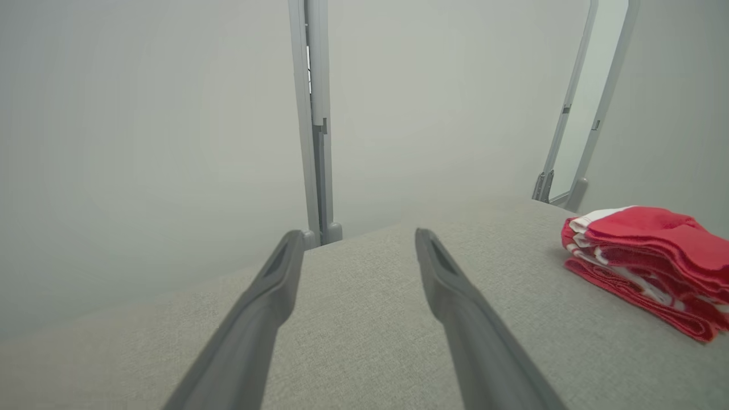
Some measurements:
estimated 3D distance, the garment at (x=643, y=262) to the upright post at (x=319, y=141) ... 57.8 centimetres.
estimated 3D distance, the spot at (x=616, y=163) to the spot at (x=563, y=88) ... 33.6 centimetres.
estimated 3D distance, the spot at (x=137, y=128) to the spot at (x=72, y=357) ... 36.3 centimetres.
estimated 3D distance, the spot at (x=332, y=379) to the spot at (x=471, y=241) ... 28.4 centimetres.
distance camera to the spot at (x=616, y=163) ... 94.5 centimetres.
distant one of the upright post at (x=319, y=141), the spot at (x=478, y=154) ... The spot at (x=478, y=154).
